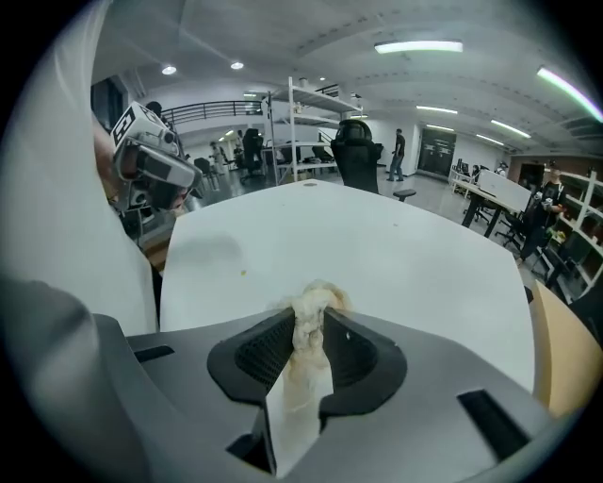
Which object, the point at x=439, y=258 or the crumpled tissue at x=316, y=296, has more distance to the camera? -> The point at x=439, y=258
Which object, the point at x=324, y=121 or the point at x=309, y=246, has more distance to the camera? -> The point at x=324, y=121
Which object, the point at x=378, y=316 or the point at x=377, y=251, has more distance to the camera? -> The point at x=377, y=251
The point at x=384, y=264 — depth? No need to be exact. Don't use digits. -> Nineteen centimetres
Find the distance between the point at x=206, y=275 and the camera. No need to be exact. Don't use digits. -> Eighteen centimetres
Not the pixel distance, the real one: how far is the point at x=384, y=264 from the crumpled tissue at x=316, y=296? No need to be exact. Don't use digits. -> Thirteen centimetres
